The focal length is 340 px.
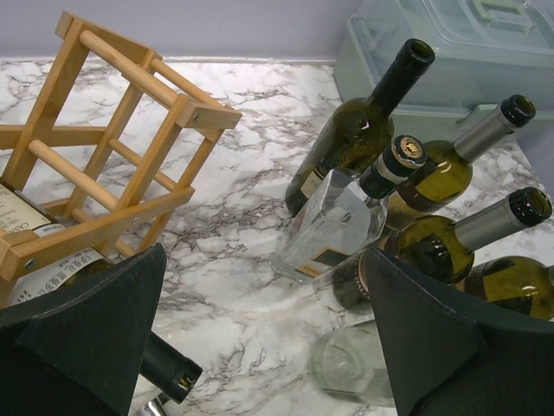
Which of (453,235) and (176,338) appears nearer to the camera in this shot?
(453,235)

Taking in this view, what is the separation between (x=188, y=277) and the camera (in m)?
0.441

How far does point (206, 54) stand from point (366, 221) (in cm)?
47.3

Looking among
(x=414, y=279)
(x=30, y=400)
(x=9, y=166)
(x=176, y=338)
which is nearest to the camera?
(x=30, y=400)

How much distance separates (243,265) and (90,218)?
20.6 cm

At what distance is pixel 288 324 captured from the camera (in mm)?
452

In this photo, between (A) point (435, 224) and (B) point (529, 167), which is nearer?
(A) point (435, 224)

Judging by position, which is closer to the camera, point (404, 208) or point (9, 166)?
point (9, 166)

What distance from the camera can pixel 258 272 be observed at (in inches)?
18.51

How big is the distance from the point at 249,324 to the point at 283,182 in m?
0.224

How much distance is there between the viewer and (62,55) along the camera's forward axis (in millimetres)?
270

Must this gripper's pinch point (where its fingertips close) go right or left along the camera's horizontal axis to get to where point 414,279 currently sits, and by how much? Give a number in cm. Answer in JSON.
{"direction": "right", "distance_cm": 4.8}

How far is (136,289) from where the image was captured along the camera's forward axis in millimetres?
120

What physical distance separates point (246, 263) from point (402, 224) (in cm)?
21.4

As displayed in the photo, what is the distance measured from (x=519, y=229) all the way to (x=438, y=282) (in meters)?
0.203

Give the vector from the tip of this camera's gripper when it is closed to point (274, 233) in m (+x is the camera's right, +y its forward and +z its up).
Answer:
(-0.001, 0.354, -0.013)

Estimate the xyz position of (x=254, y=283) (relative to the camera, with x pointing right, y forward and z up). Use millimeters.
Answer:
(-34, 463, -97)

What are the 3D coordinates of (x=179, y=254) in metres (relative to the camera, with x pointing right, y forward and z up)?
(-0.133, 0.451, -0.056)

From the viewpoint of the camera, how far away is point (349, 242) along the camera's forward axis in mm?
336

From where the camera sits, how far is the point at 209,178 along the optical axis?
1.670 feet

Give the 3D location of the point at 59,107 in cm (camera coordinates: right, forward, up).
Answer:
(-19.4, 29.5, 9.2)

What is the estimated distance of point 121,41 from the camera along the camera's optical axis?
32.2cm

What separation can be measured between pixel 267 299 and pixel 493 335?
1.351ft

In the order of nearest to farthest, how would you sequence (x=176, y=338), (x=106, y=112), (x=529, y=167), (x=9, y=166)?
(x=9, y=166)
(x=176, y=338)
(x=106, y=112)
(x=529, y=167)

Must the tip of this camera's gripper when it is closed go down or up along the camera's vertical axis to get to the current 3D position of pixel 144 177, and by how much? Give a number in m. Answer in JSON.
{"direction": "up", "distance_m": 0.048}

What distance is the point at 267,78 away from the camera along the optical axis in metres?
0.632

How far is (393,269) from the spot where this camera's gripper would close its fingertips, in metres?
0.057
